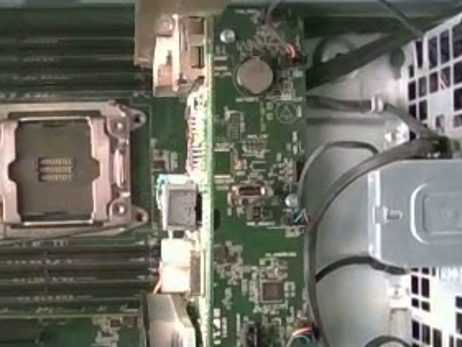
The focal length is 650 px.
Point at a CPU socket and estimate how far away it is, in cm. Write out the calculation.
Pixel: (55, 158)
Endpoints: (52, 102), (56, 234)
Size in pixels = √((56 − 52)² + (234 − 102)²) = 132 px
Physical size ≈ 7.4 cm
Depth = focal length × physical size ÷ size in pixels = 650 × 7.4 ÷ 132 = 36.4 cm
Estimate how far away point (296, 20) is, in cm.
37.0
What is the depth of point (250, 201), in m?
0.371
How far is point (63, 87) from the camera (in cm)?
36.5
